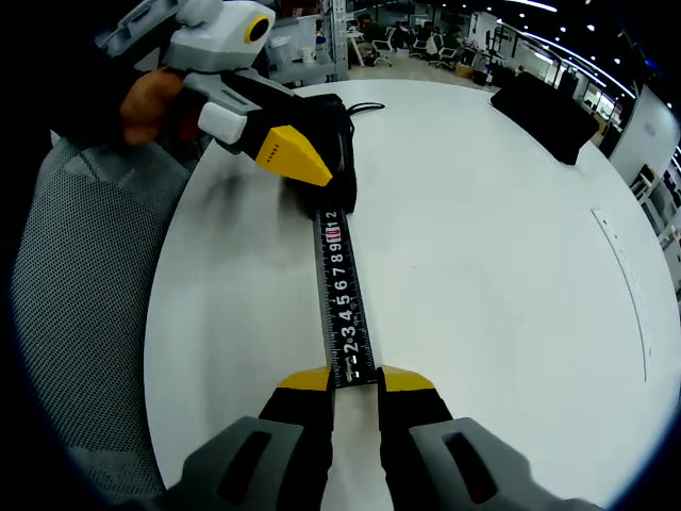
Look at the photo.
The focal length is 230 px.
[INFO] camera depth of the dark numbered blade @ (341,287): 0.136 m.
[INFO] viewer distance to pixel (263,385): 0.120 m.
[INFO] pixel (429,83) z-depth: 0.388 m.
[INFO] pixel (203,312) range from camera: 0.146 m.
